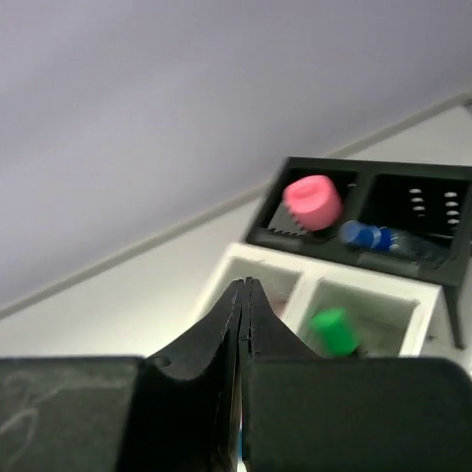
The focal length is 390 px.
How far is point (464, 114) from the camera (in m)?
0.50
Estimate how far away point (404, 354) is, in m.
0.24
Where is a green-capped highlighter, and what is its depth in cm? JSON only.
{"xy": [330, 324], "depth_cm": 28.4}
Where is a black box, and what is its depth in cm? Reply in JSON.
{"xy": [381, 194], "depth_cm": 34.8}
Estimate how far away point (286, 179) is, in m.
0.39
